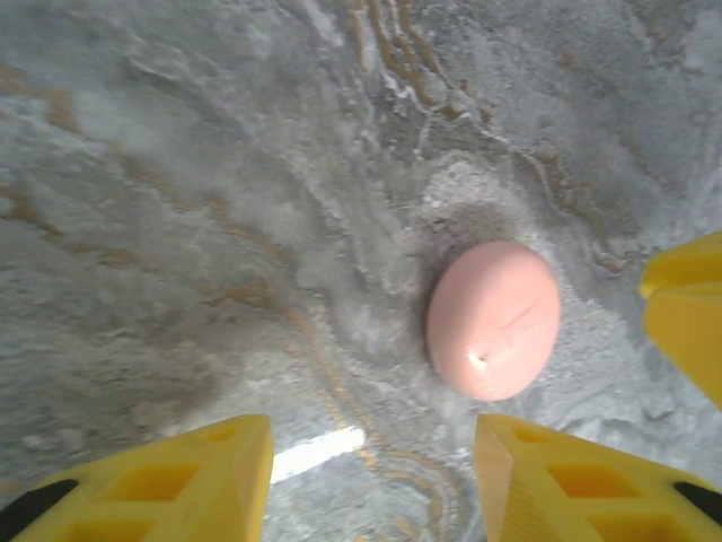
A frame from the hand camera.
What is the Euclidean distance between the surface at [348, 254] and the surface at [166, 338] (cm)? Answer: Just about 5.0 cm.
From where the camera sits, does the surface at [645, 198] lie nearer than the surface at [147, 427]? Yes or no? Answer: no
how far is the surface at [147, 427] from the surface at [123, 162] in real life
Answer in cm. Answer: It's about 5.8 cm.
